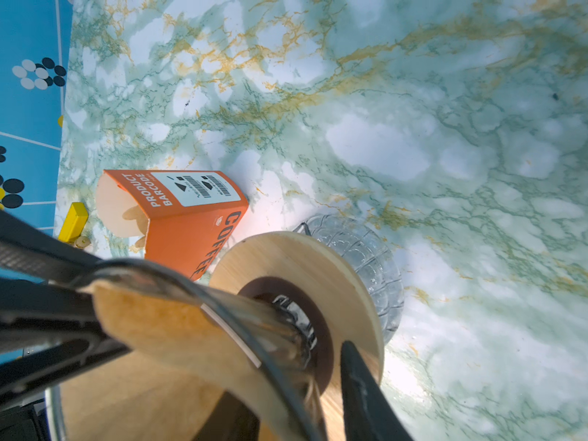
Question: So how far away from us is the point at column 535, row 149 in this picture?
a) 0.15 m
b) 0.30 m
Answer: a

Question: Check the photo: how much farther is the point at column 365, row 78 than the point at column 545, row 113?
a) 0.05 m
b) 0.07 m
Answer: a

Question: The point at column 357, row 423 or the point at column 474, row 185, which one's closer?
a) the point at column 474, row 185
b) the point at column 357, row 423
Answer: b

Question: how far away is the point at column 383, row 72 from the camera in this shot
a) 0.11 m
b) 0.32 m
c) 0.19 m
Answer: c

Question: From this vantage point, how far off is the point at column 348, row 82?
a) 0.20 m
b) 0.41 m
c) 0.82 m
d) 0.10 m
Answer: a

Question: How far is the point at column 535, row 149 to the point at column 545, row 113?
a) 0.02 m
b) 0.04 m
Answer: a

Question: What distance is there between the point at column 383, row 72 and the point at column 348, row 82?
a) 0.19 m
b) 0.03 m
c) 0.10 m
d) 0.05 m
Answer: b

